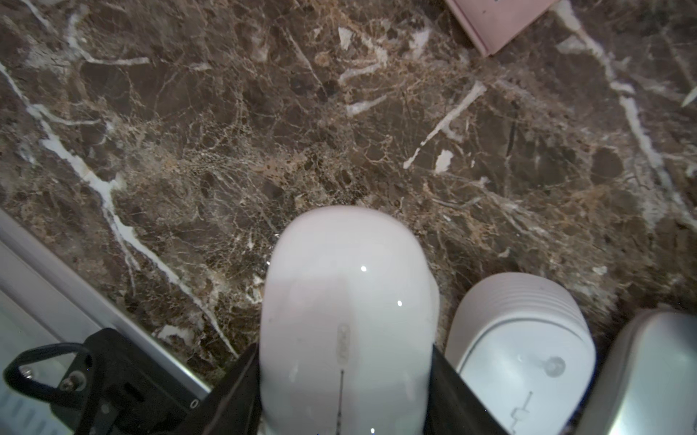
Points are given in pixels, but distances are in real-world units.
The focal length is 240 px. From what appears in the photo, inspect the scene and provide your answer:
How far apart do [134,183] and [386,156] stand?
0.156 m

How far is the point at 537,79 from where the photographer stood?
124 mm

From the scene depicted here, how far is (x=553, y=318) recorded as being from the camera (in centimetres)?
10.8

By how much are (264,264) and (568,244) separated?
0.170 metres

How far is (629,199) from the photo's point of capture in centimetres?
12.5

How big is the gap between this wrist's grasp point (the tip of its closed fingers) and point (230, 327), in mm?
94

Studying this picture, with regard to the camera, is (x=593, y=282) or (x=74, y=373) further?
(x=74, y=373)

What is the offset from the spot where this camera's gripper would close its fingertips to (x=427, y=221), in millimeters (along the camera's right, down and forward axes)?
(48, -48, 42)

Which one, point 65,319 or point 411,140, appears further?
point 65,319

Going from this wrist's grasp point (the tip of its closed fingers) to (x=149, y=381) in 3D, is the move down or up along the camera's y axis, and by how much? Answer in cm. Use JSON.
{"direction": "down", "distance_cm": 4.7}

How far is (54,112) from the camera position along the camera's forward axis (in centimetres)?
15.4

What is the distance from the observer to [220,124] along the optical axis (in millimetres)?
143

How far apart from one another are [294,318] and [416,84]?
0.123 m

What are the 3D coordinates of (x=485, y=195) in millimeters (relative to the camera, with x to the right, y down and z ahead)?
(78, -11, 132)

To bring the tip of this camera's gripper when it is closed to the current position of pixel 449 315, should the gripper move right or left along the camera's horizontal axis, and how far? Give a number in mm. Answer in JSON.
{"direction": "right", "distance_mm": 63}

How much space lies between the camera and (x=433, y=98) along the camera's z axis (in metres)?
0.130

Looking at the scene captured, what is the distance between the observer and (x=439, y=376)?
0.079m

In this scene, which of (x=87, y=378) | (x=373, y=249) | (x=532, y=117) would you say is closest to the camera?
(x=373, y=249)

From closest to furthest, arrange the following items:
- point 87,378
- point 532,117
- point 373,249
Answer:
1. point 373,249
2. point 532,117
3. point 87,378

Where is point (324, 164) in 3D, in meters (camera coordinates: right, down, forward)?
(-0.009, -0.028, 0.140)

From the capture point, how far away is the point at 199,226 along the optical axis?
151 mm

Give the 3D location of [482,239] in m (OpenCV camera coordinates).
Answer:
(0.078, 0.012, 0.135)

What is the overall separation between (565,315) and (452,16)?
14.5 centimetres

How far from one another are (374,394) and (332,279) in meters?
0.034

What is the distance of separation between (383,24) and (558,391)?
187 mm

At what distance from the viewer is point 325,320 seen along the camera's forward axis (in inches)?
2.90
